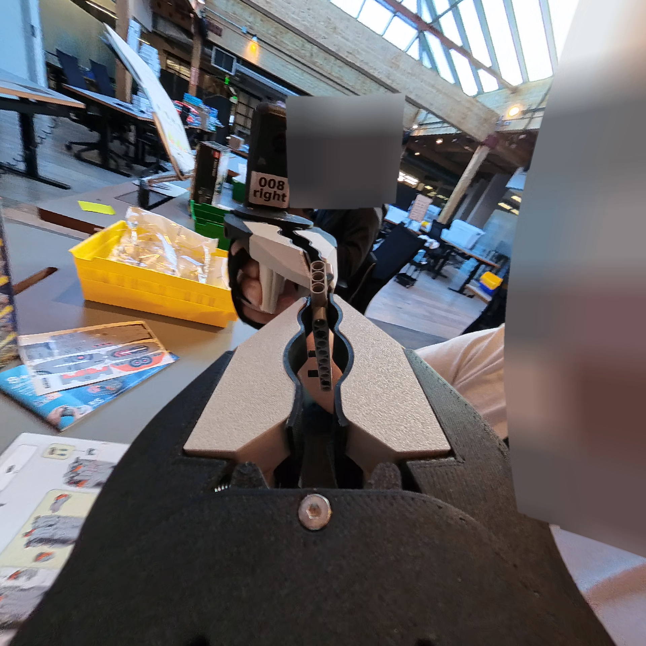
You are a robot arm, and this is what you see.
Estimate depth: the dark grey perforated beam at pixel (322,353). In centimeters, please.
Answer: That's 13.7 cm.
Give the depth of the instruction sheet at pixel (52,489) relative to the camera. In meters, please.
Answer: Around 0.282 m.
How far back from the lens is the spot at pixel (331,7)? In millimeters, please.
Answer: Roughly 4422 mm from the viewpoint.
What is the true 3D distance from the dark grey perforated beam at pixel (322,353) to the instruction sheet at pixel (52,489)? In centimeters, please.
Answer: Looks like 35.4 cm.
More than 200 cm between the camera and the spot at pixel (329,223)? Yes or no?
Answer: no
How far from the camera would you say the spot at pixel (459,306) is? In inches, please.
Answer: It's about 178.5 in away.
